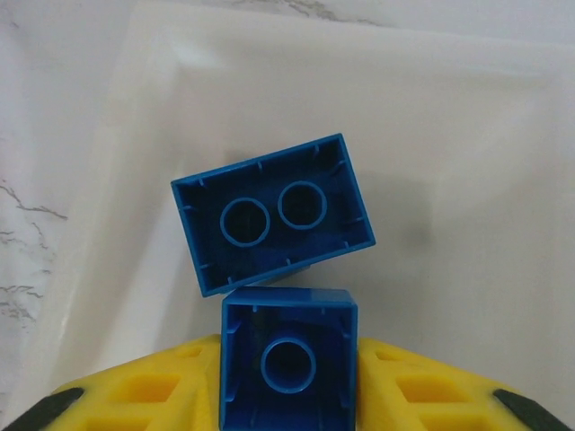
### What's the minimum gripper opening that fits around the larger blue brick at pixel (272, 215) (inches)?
1.2 inches.

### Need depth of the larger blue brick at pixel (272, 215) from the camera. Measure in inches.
3.9 inches.

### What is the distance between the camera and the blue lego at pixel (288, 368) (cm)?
8.9 centimetres.

